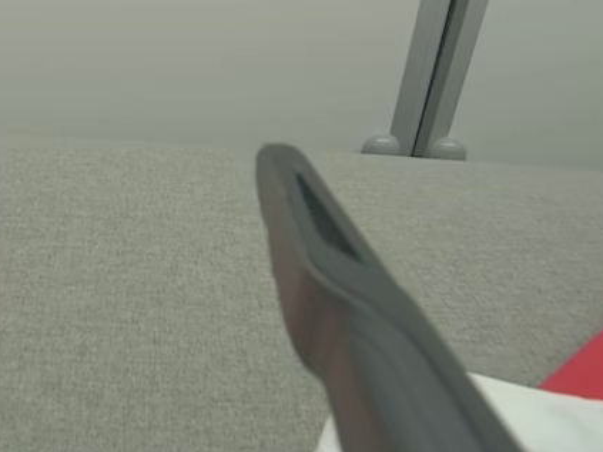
Operator: From this vantage point, how far off is pixel (582, 315)?
A. 34.4 cm
B. 23.2 cm
Robot: A. 34.4 cm
Operator: Which lies at a shorter distance from the camera: pixel (475, 284) or pixel (208, 136)?
A. pixel (208, 136)
B. pixel (475, 284)
Robot: B. pixel (475, 284)
Operator: What's the 3D distance pixel (493, 81) to pixel (208, 136)?
A. 29.7 cm
B. 15.1 cm
Robot: A. 29.7 cm
Operator: What's the distance from my viewpoint to pixel (546, 43)?
A. 74.5 cm
B. 35.2 cm
Robot: A. 74.5 cm
Operator: What's the additional depth of pixel (535, 368) compared with pixel (558, 405)?
A. 20.3 cm
B. 8.8 cm
C. 13.4 cm
Robot: B. 8.8 cm
Operator: distance pixel (546, 43) and pixel (582, 315)
A. 47.4 cm
B. 24.9 cm
Robot: A. 47.4 cm
Operator: Give me the range from the camera to pixel (493, 81).
A. 76.2 cm
B. 37.3 cm
C. 18.2 cm
D. 155.9 cm
Robot: A. 76.2 cm
